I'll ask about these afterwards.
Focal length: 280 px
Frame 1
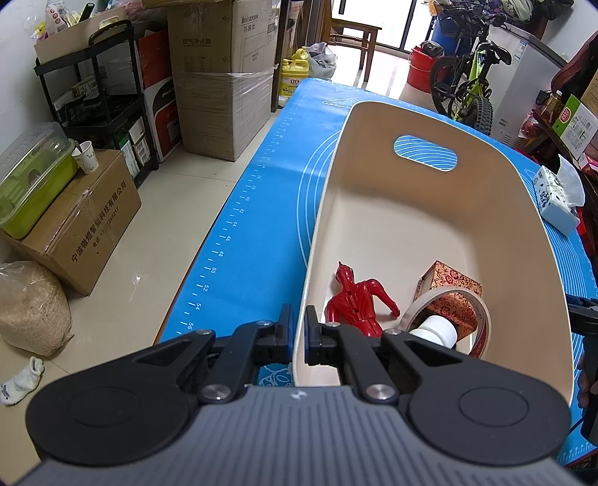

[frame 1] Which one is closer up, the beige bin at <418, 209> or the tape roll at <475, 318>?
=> The tape roll.
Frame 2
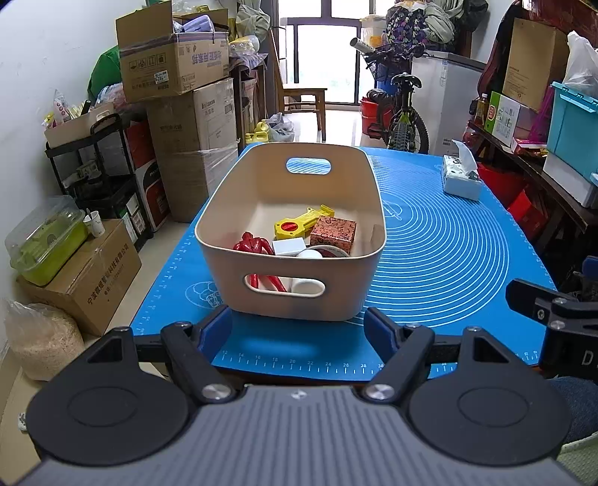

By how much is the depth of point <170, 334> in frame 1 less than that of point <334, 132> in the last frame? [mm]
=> 2171 mm.
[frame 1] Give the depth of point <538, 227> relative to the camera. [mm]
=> 189 mm.
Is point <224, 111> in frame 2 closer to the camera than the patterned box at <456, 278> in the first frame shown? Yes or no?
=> No.
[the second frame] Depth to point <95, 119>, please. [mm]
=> 699 mm.
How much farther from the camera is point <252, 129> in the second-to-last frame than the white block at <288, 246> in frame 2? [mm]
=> 664 mm.
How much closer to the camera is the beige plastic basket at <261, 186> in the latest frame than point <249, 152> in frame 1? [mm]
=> 564 mm.
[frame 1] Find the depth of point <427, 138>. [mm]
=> 273 mm.
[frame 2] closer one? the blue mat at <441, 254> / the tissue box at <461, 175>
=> The blue mat.
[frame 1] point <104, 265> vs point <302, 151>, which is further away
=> Point <104, 265>.
